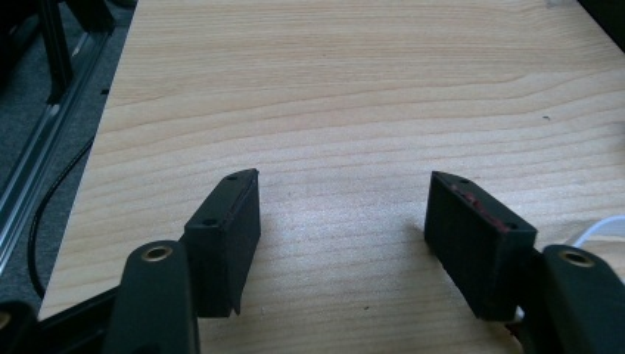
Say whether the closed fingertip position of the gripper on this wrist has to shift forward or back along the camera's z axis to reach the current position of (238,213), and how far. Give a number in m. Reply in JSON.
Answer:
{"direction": "back", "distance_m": 0.040}

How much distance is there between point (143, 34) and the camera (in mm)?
159

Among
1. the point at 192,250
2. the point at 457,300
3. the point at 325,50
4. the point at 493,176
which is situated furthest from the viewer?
the point at 325,50

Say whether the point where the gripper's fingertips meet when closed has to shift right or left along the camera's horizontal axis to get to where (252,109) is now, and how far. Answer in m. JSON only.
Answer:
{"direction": "left", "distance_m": 0.035}

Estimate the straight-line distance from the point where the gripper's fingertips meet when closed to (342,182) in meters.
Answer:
0.007

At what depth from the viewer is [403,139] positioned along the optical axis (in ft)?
0.417

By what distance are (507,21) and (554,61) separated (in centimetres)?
3.3

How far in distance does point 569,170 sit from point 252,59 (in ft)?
0.457

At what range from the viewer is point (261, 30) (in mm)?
161

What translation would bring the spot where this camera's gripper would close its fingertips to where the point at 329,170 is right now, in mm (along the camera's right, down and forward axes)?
(-3, -10, 6)

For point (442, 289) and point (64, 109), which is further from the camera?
point (64, 109)

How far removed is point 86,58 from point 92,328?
142.7 centimetres

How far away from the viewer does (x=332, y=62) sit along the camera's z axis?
0.149 metres

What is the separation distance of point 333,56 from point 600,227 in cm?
12.3

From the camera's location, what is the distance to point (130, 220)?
0.109 meters

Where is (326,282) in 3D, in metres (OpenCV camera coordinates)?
(0.004, 0.033, 0.099)

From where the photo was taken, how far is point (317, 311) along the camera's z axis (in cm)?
9.5

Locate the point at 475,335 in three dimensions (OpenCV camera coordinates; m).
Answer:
(0.047, 0.046, 0.092)

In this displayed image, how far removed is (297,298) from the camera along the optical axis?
0.097 m

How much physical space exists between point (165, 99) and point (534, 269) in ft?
0.458

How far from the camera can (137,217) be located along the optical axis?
0.109 metres

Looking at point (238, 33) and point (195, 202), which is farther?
point (238, 33)

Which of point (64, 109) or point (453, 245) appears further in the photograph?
point (64, 109)

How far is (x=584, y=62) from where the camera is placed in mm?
151

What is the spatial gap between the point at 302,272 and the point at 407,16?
142 millimetres

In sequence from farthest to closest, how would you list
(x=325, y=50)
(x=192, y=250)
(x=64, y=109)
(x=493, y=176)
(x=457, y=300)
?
(x=64, y=109) > (x=325, y=50) > (x=493, y=176) > (x=457, y=300) > (x=192, y=250)

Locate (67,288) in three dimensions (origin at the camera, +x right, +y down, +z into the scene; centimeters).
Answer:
(-7.5, 3.4, 9.7)
